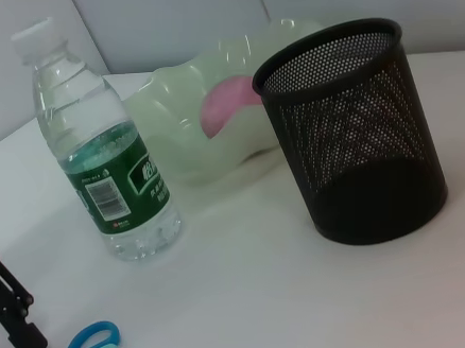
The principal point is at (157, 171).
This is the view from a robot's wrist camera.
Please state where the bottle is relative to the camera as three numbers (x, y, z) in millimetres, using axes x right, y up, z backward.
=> (-44, 25, -421)
